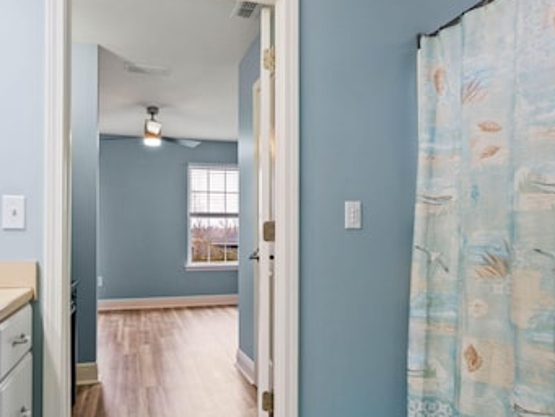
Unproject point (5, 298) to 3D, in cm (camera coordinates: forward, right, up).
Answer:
(121, -78, -26)

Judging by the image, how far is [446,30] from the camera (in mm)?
1791

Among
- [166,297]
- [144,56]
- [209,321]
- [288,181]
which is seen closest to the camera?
[288,181]

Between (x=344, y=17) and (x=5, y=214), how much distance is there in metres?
1.50

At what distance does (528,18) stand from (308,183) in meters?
0.89

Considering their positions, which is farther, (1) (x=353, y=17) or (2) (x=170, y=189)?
(2) (x=170, y=189)

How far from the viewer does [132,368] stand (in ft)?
11.0

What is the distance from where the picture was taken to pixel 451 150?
1.71m

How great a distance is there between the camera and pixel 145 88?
13.4 ft

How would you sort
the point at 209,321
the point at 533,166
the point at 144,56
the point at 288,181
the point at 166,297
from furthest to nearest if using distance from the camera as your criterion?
the point at 166,297 → the point at 209,321 → the point at 144,56 → the point at 288,181 → the point at 533,166

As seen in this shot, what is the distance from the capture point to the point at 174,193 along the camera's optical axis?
6236mm

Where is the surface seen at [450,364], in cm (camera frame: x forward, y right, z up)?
(166, 67, -61)

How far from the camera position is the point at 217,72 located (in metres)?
3.69

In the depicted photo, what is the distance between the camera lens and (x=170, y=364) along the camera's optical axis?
3.49 meters

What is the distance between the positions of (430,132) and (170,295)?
16.7ft

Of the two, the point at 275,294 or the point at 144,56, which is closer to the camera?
the point at 275,294

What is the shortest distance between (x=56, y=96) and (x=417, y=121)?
1.41 m

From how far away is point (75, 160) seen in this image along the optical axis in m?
3.09

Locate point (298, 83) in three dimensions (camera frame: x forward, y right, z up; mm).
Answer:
(1759, 80, 487)

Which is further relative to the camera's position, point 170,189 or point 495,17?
point 170,189

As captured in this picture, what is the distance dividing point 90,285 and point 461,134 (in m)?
2.64

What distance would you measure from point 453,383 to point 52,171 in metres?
1.66

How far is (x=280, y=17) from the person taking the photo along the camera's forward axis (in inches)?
70.2
